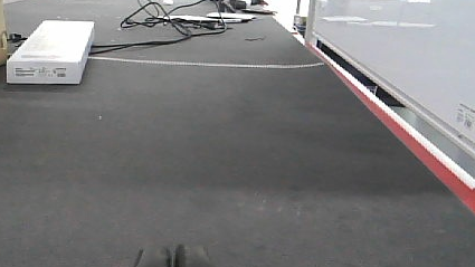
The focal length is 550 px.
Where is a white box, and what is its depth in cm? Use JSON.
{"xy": [53, 57], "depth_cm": 107.7}
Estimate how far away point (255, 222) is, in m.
0.550
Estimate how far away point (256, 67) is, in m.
1.268
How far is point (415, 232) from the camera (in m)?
0.540
